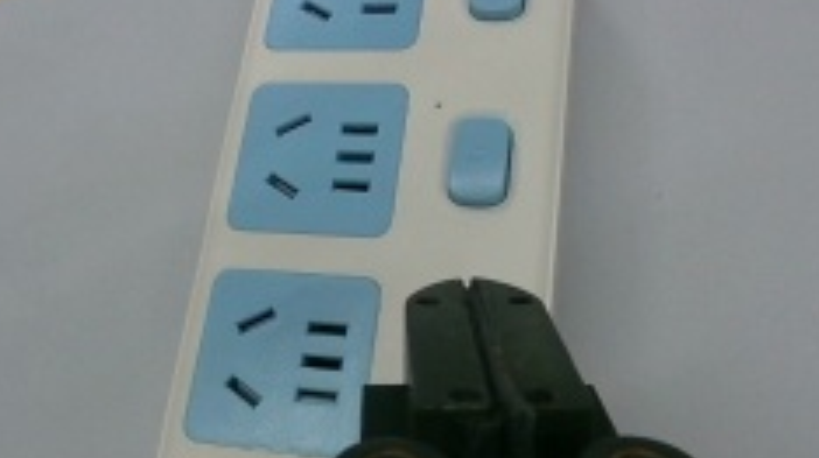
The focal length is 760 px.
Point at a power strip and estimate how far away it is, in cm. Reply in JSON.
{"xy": [386, 180], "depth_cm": 14.8}
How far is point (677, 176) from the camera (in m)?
0.17
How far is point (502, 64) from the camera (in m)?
0.15
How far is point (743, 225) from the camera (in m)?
0.16
